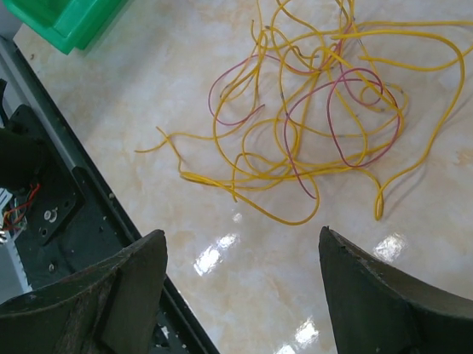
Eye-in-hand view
**Question:** Robot self-check: advance 70 cm in gripper direction; still short of the green bin at <67, 14>? Reply YES or NO.
**Answer:** NO.

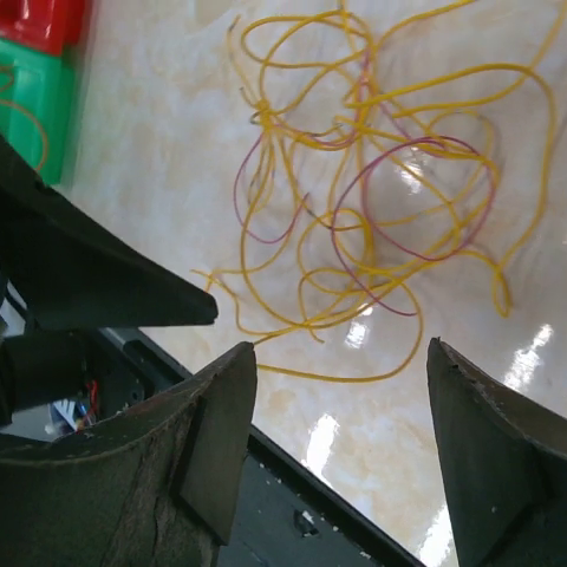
**Question:** Robot self-check: advance 50 cm in gripper direction; still short of the green tray at <43, 83>? Reply YES or NO.
**Answer:** NO.

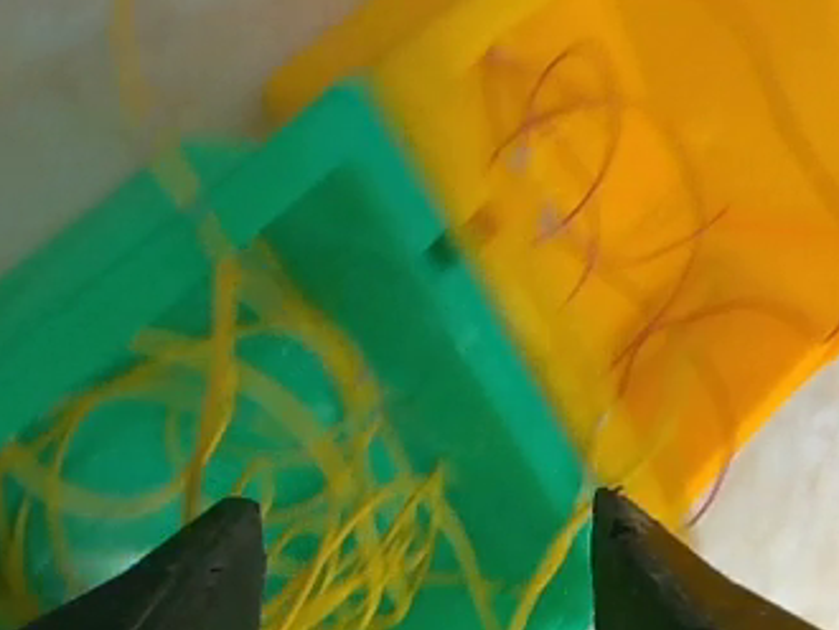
**Question:** Robot self-check: advance 13 cm in gripper direction; still short of the yellow bin at <634, 74>? Reply YES or NO.
**Answer:** YES.

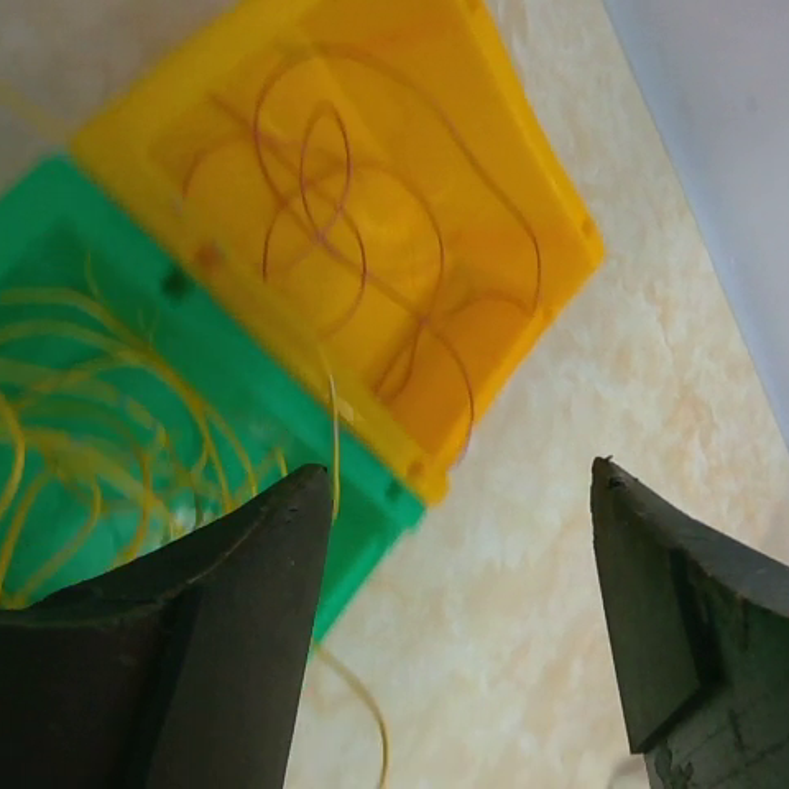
**Question:** Robot self-check: advance 4 cm in gripper direction; still short of the green tray at <53, 234>? Reply YES or NO.
**Answer:** NO.

